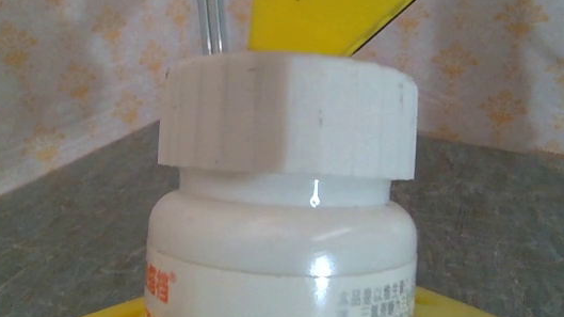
the white ribbed cap near [243, 112] grip opening = 14 mm
the white ribbed cap near [243, 112] size along longest axis = 38 mm
the white ribbed cap near [243, 112] depth estimate = 52 mm
measured distance the white ribbed cap near [243, 112] to the white bottle near [283, 249] = 17 mm
